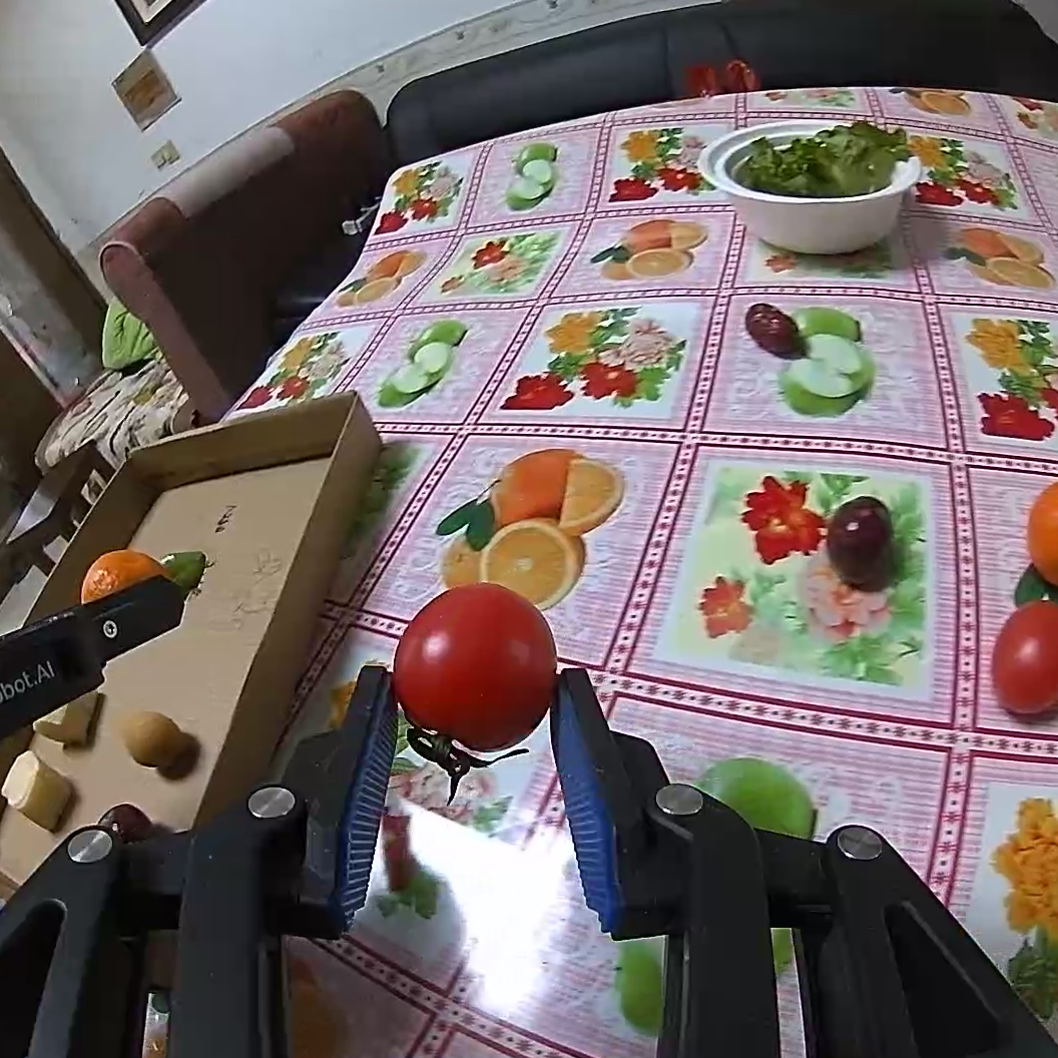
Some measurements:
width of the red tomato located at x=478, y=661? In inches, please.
~1.2 in.
